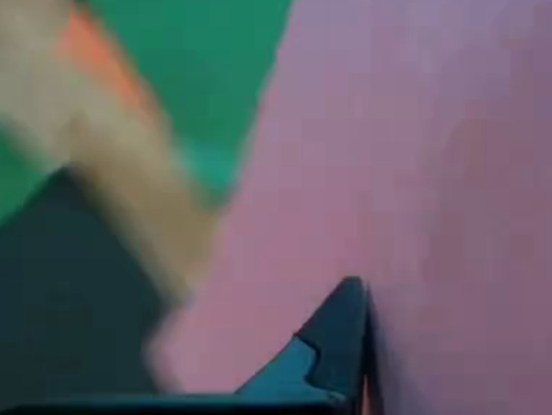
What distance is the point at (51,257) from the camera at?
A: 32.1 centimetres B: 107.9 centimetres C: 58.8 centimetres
A: 32.1 centimetres
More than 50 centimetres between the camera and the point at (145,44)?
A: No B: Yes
A: No
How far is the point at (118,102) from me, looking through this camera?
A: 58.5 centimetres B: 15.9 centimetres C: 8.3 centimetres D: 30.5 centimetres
D: 30.5 centimetres
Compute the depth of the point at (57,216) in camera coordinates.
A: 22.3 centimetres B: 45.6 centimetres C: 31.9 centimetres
C: 31.9 centimetres
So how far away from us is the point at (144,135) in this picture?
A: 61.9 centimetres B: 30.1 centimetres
B: 30.1 centimetres
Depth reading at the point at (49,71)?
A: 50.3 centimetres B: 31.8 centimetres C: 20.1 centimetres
B: 31.8 centimetres
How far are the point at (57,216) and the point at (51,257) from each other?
2.7 centimetres.
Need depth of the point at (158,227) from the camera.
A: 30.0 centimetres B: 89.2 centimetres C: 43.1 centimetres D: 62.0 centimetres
A: 30.0 centimetres
